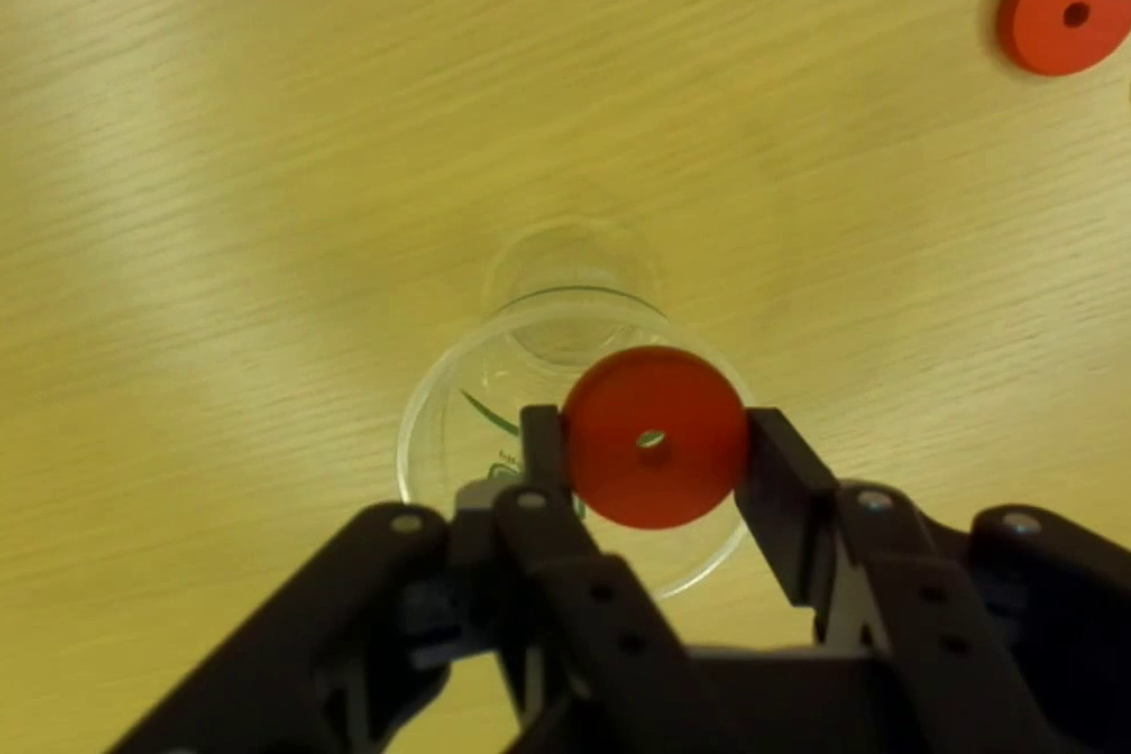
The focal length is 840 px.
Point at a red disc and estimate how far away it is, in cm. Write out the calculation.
Position in the image: (671, 481)
Edges: (646, 347), (665, 529)
Size in the image = sqrt((665 - 646)^2 + (529 - 347)^2) = 183 px
Physical size: about 3.6 cm
Depth = focal length * physical size / size in the image = 840 * 3.6 / 183 = 16.5 cm
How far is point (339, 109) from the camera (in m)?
0.28
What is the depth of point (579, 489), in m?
0.17
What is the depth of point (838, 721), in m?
0.09
